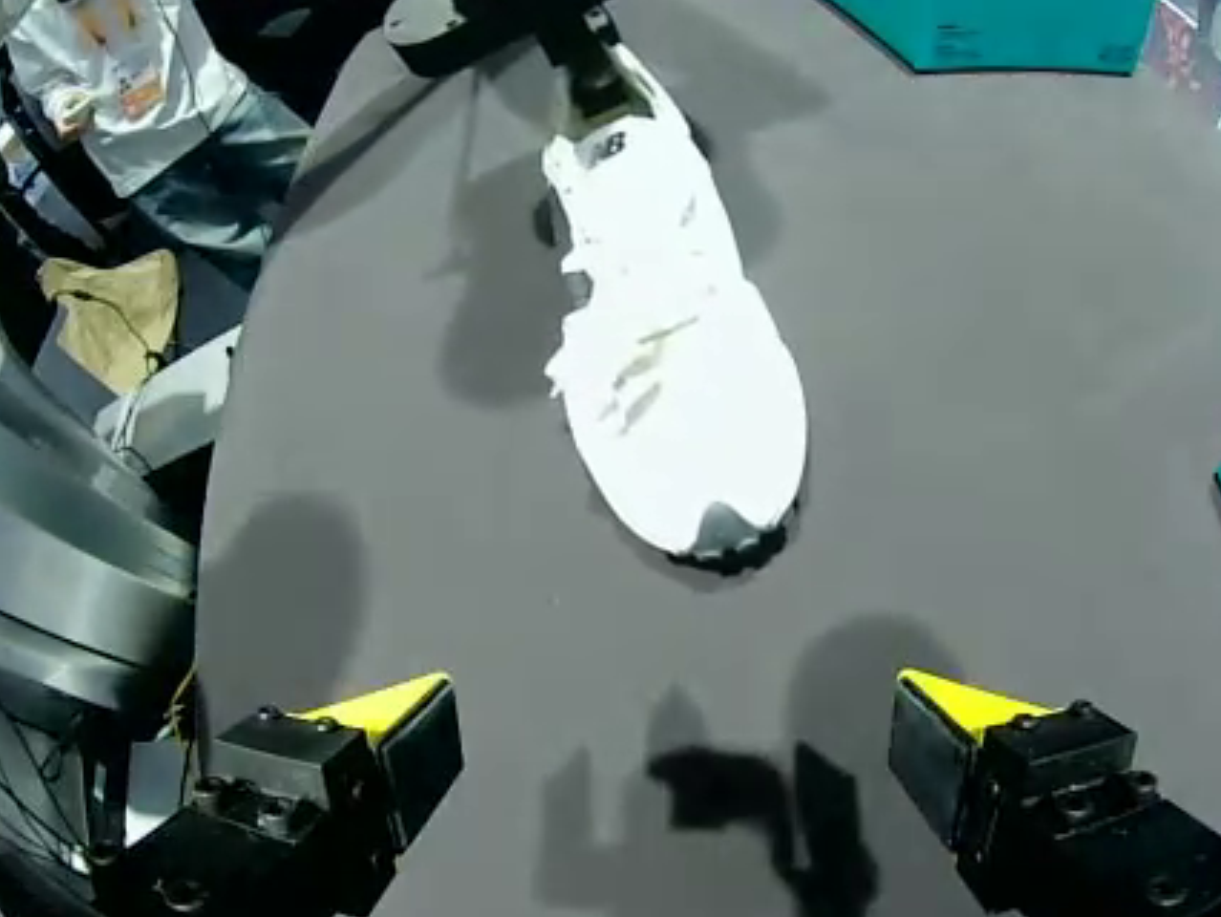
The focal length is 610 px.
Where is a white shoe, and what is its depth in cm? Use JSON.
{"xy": [672, 373], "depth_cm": 24.8}
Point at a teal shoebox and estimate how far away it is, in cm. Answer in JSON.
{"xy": [958, 7], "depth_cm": 36.2}
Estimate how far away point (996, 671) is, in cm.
22.5
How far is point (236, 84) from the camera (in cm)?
79.9
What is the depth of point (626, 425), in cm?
25.2
